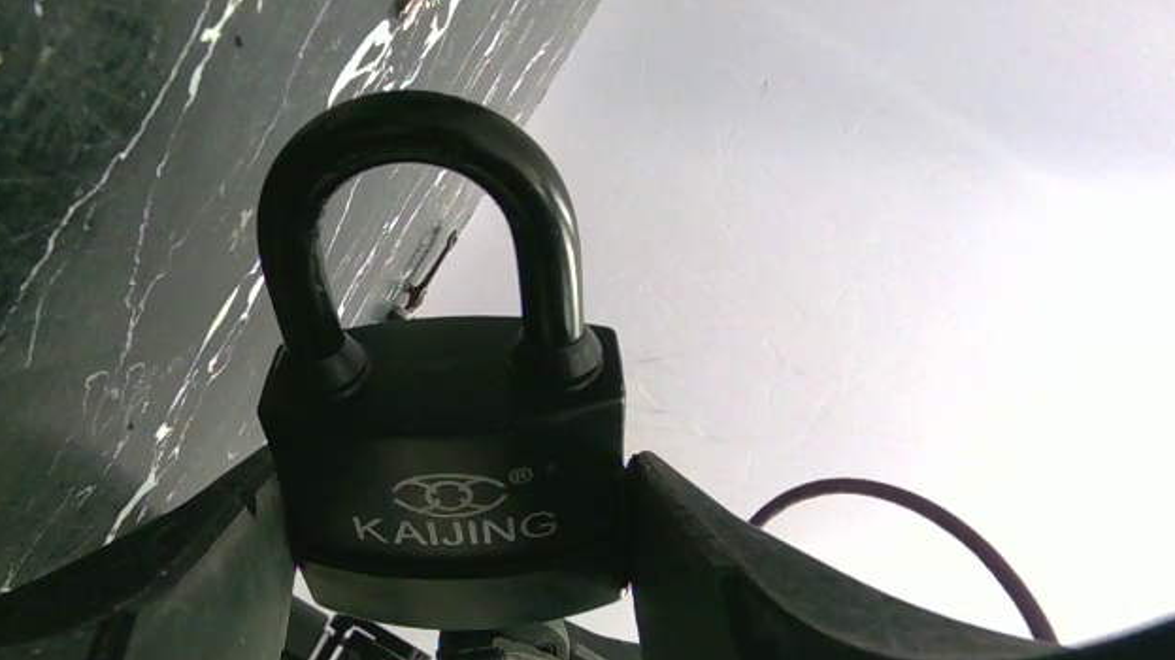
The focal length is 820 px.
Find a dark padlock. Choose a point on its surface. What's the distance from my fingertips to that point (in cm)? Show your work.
Where the fingertips would meet: pixel (460, 465), depth ≈ 14.9 cm
Dark padlock: pixel (440, 421), depth ≈ 11.1 cm
Forward = object depth - fingertip depth = 11.1 - 14.9 = -3.8 cm
Right of the fingertips ≈ -0.2 cm
Down from the fingertips ≈ -1.0 cm
Distance = √(forward² + right² + down²) = √((-3.8)² + (-0.2)² + (-1.0)²) = 3.9 cm
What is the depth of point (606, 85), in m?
0.670
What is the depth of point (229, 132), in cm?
10.5
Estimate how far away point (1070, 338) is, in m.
0.678
